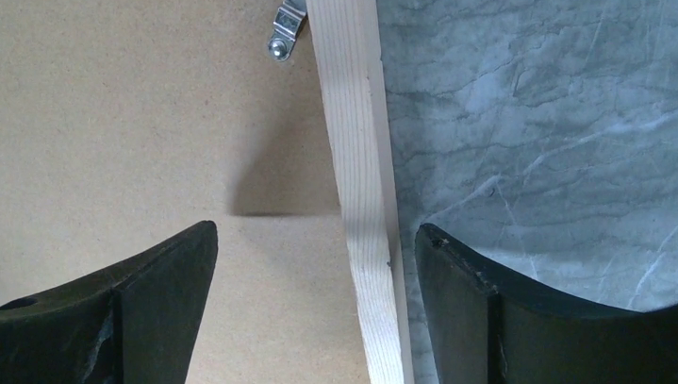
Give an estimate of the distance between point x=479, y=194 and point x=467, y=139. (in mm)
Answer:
Approximately 21 millimeters
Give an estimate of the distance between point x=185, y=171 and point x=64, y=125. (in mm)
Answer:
Approximately 56 millimeters
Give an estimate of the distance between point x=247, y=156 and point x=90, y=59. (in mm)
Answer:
Approximately 70 millimeters
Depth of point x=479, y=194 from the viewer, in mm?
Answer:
Approximately 140 millimeters
